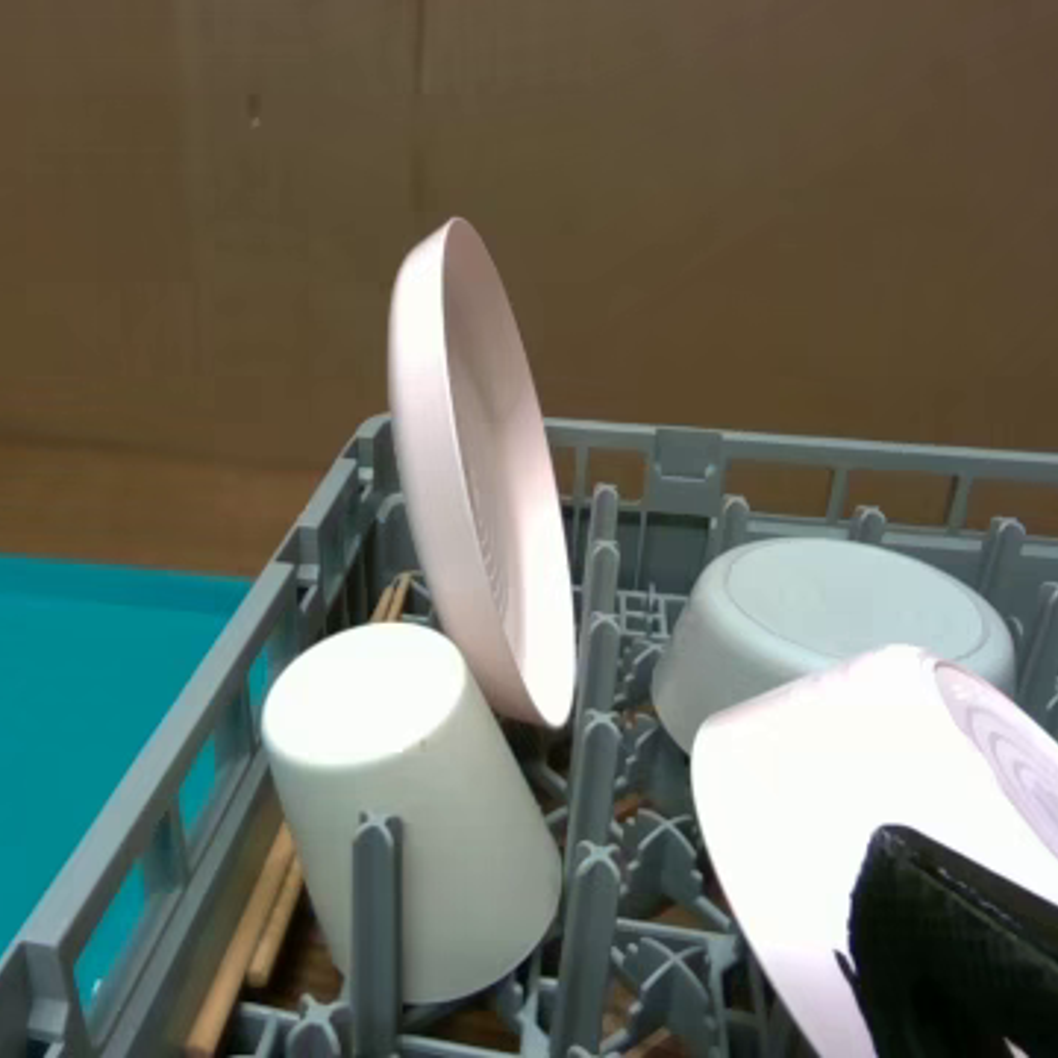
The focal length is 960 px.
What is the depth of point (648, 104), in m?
0.516
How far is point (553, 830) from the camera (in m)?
0.332
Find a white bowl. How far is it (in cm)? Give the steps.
Pixel: (803, 601)
Endpoints: (666, 655), (978, 596)
Apparent span = √((978 − 666)² + (655 − 596)²) = 318 px
Physical span ≈ 10.2 cm
Depth = focal length × physical span / apparent span = 960 × 10.2 / 318 = 30.8 cm
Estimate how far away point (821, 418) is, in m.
0.567
